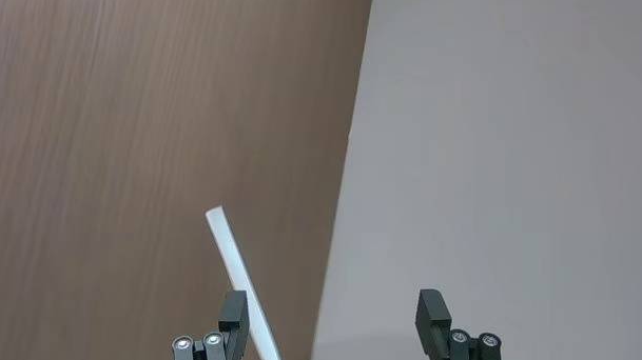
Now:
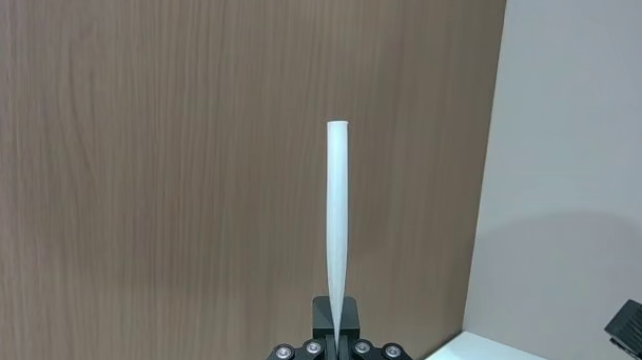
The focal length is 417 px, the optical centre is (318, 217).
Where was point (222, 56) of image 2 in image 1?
[72, 200]
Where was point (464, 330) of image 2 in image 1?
out of view
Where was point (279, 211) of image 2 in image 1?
[120, 324]
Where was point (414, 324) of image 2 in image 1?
out of view
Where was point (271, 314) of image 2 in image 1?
out of view
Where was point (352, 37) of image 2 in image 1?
[203, 176]
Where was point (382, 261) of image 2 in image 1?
out of view
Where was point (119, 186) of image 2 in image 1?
out of view
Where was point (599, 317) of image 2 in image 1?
out of view
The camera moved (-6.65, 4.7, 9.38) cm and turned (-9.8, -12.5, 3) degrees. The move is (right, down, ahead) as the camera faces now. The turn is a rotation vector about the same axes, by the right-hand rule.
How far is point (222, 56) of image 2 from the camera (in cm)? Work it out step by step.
Same point in image 1: (72, 200)
Lens distortion: small
With the camera's turn undone = (72, 200) rotated by (9.8, 12.5, -3) degrees = (177, 142)
Disparity in y = 142 - 56 = 86 px
Pixels from centre = 142 - 217 = -75 px
Depth = (focal length × move down - pixels from centre × move ahead) / disparity = (417 × 4.7 - (-75) × 9.38) / 86 = (1959.9 - (-703.5)) / 86 = 2663.4 / 86 = 31.0 cm
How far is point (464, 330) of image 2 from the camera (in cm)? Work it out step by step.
Same point in image 1: out of view, so can't triangulate
Depth by eye ≈ 79.4 cm
